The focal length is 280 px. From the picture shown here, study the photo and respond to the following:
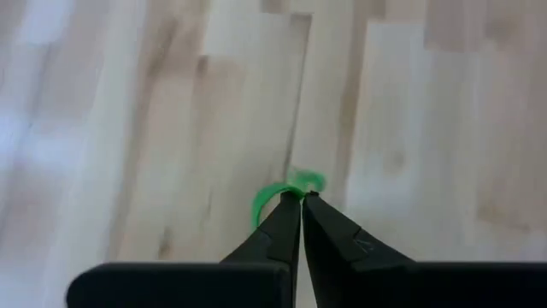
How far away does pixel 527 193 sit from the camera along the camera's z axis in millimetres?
186

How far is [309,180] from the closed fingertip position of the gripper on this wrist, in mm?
95

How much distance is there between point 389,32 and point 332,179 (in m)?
0.12

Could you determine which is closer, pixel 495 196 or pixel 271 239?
pixel 271 239

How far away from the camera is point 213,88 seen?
22.3cm

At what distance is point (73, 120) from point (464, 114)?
31.0cm

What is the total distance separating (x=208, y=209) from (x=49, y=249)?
13.3 cm

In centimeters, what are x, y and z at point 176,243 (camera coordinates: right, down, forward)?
(-7.4, 6.5, 20.6)

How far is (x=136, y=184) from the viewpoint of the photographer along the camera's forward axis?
217 millimetres

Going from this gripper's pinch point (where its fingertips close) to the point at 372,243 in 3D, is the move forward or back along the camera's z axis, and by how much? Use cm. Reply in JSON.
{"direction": "back", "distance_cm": 4.3}

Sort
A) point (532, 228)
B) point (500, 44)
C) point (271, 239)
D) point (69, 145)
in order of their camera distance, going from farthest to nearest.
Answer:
point (69, 145) > point (500, 44) > point (532, 228) > point (271, 239)

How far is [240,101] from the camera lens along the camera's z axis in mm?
219

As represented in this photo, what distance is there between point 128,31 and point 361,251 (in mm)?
266

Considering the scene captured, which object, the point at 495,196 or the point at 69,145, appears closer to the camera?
the point at 495,196

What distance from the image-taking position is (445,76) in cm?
20.4

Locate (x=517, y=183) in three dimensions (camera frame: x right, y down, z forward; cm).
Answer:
(16.6, 1.8, 18.7)

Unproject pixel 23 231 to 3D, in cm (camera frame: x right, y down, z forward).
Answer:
(-20.4, 6.0, 22.1)

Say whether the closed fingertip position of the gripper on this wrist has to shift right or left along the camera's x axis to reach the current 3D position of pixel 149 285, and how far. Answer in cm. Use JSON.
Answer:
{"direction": "left", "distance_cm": 2.6}

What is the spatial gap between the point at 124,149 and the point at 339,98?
0.18 metres

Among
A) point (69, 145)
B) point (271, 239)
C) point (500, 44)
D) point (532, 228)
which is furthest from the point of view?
point (69, 145)

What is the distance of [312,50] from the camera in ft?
0.72

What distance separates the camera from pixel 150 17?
24.0 cm

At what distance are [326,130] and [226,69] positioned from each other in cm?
9.5

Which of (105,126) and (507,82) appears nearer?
(507,82)

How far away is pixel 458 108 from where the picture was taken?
0.20m

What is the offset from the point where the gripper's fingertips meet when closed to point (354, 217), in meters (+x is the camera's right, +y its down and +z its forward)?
(0.045, 0.024, 0.086)

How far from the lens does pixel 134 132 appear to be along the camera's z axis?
224 millimetres
